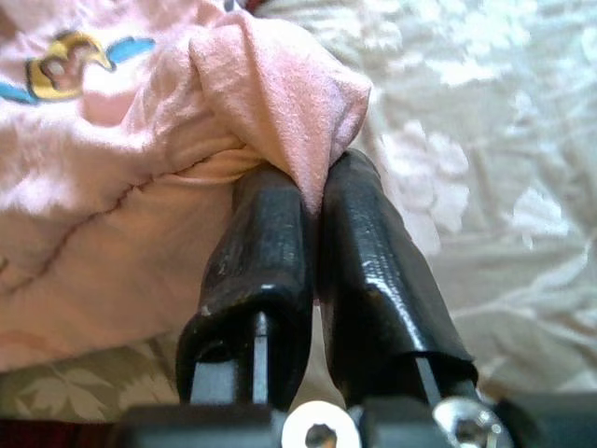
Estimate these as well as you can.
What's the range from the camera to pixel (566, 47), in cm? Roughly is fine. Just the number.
33
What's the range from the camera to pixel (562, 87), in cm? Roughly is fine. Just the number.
32
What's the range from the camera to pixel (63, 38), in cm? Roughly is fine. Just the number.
31
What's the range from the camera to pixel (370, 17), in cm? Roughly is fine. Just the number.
37
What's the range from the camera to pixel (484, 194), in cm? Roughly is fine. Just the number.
29
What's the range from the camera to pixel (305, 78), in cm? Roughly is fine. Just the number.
7
